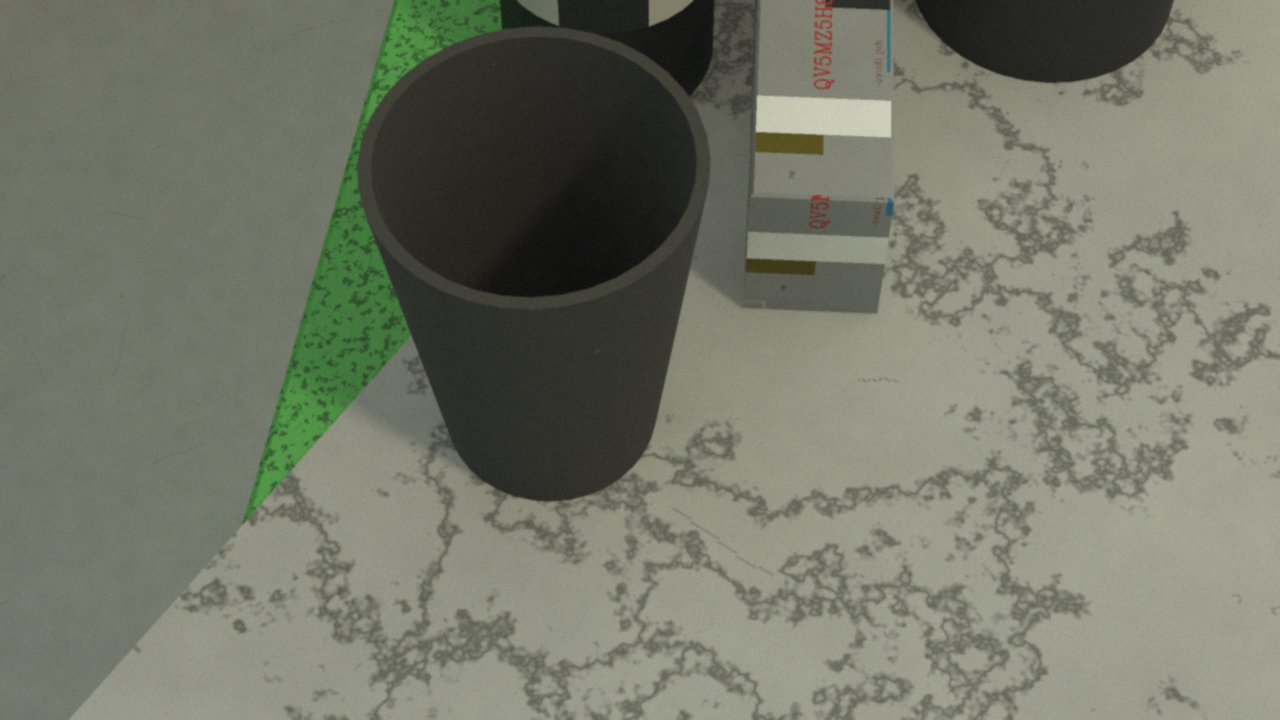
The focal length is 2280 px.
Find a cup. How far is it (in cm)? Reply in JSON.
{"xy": [539, 215], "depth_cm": 56.5}
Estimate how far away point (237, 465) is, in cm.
131.9
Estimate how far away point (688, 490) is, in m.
0.575
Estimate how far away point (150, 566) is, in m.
1.284
